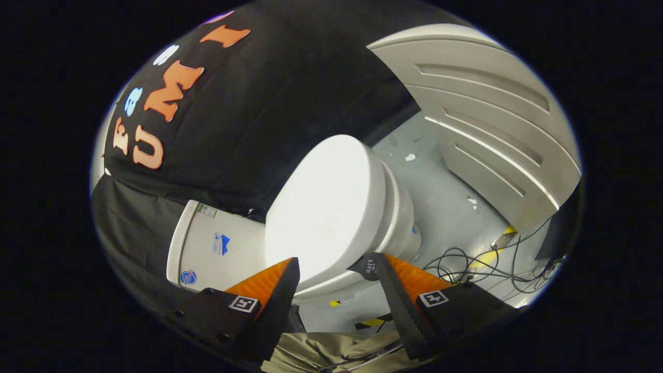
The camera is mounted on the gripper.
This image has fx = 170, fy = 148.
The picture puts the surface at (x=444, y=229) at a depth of 56 cm.
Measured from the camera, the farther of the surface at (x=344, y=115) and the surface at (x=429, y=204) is the surface at (x=344, y=115).
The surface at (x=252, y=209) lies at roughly 134 cm from the camera.
